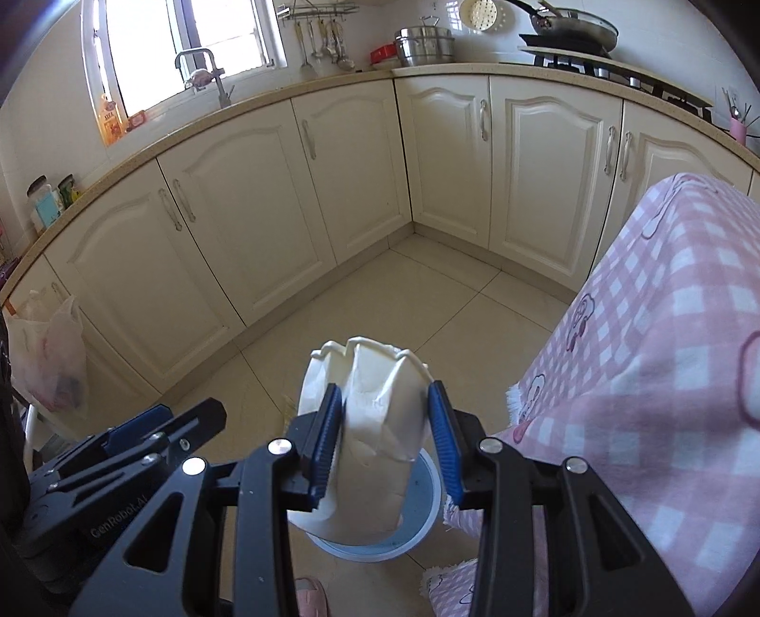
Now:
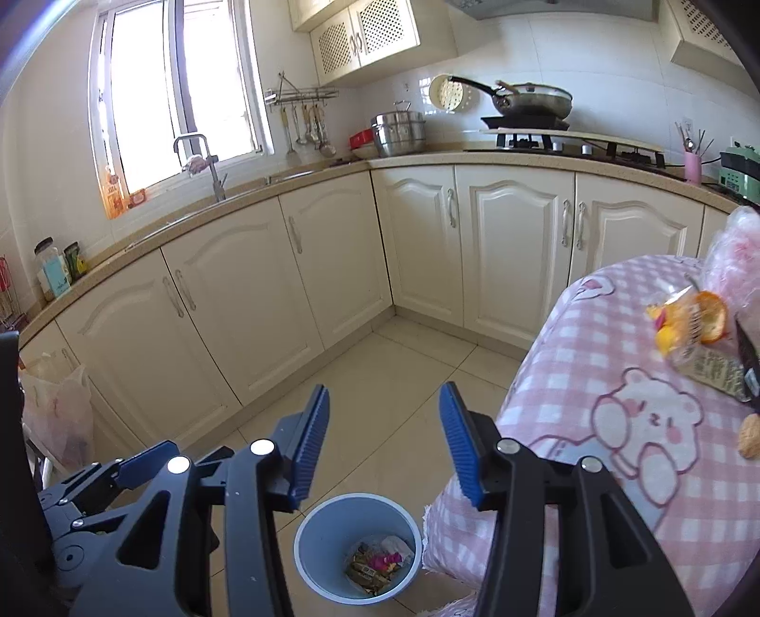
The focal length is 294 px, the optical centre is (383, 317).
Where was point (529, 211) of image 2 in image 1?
[571, 132]
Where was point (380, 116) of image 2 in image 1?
[405, 30]
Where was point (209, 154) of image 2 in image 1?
[215, 68]
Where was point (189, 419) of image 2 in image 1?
[189, 343]
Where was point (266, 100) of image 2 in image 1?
[279, 14]
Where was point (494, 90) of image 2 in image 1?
[535, 10]
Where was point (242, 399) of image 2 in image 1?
[246, 319]
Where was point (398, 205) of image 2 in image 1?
[424, 114]
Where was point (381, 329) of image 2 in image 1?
[398, 246]
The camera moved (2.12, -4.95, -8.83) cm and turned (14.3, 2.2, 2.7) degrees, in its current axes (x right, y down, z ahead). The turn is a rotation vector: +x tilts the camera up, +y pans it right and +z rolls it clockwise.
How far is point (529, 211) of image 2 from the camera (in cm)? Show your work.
Match in image 1: (571, 132)
Lens distortion: too large to triangulate
Estimated depth ≈ 76.6 cm
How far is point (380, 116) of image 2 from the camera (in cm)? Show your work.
Match in image 1: (405, 30)
Lens distortion: too large to triangulate
Estimated depth ≈ 123.4 cm
